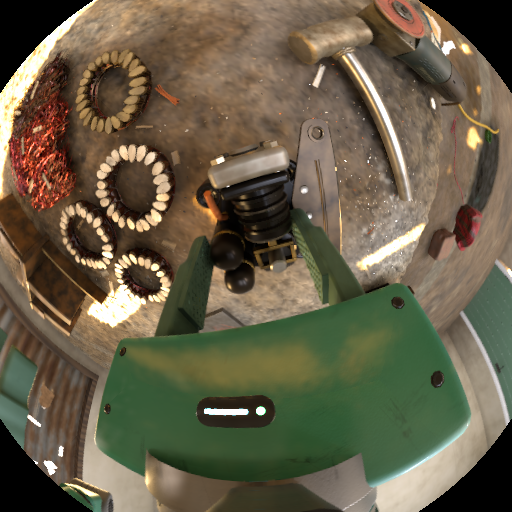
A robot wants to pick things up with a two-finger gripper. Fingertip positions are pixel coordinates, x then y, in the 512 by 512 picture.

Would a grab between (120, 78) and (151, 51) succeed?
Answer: Yes

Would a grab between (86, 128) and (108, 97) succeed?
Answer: Yes

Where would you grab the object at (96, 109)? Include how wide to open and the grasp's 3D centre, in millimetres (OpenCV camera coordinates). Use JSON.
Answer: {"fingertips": [[100, 136], [110, 104]], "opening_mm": 47, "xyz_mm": [-200, -179, 134]}

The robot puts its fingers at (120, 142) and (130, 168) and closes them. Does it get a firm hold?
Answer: Yes

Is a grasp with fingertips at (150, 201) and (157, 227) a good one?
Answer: Yes

